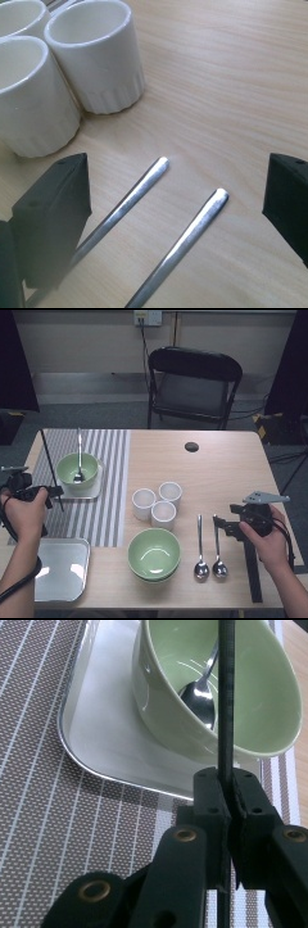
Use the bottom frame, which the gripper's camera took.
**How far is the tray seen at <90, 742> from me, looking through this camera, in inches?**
6.9 inches.

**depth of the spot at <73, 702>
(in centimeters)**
17.7 centimeters.

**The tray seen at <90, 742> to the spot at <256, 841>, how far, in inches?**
5.0 inches.

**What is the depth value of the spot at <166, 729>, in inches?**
6.1 inches.

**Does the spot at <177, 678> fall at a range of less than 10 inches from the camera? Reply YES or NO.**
YES.

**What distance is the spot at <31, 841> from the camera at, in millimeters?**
150 millimeters.

